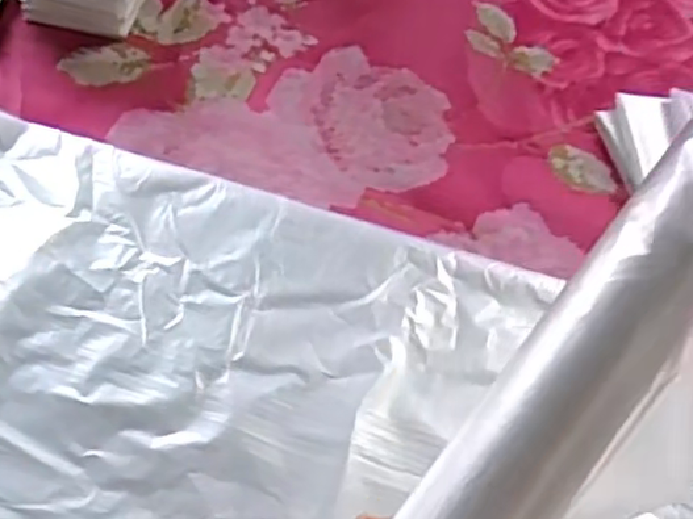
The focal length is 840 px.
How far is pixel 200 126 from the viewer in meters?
0.48

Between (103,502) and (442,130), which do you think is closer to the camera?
(103,502)

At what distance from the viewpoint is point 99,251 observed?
16.58 inches

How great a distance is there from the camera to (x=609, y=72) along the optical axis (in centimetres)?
52.6

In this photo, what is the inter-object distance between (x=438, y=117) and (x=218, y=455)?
0.23m

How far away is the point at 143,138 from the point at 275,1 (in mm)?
130

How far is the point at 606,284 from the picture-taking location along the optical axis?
0.27m

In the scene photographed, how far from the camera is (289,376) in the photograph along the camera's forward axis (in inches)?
15.54

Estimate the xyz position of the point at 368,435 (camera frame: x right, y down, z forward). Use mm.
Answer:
(10, 81, 383)

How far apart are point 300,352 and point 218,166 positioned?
0.402 ft

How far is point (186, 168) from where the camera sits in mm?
452

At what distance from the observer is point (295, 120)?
0.48m

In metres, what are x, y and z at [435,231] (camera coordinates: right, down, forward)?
(0.047, -0.014, 0.453)

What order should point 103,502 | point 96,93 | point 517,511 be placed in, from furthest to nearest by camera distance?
point 96,93
point 103,502
point 517,511

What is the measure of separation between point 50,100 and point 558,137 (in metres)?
0.29

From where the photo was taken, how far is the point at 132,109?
1.568 ft

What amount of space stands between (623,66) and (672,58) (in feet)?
0.11

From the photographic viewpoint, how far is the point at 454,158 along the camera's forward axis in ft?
1.57

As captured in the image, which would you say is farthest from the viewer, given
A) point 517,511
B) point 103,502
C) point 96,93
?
point 96,93

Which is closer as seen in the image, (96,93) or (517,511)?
(517,511)

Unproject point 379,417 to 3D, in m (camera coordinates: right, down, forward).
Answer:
(0.015, 0.074, 0.388)

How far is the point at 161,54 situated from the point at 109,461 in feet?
0.82
